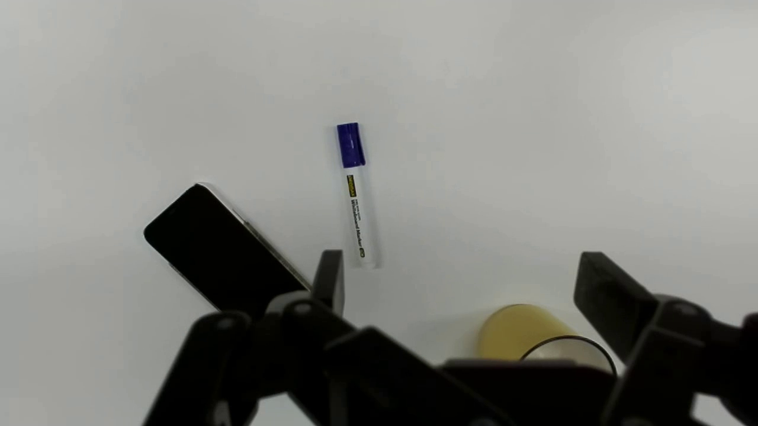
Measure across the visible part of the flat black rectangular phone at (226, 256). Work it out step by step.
Real size ~ 7.4 cm
Opposite edges: (195, 288), (254, 230)
Apparent size = sqrt((254 - 195)**2 + (288 - 230)**2) = 83 px
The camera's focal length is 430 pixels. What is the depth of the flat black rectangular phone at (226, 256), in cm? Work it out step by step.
Distance = focal length * real size / apparent size = 430 * 7.4 / 83 = 38.3 cm
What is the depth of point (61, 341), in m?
0.389
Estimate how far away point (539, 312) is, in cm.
40.9
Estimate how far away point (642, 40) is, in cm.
39.0
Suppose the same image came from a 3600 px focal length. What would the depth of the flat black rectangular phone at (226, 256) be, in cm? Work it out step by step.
Distance = focal length * real size / apparent size = 3600 * 7.4 / 83 = 321.0 cm
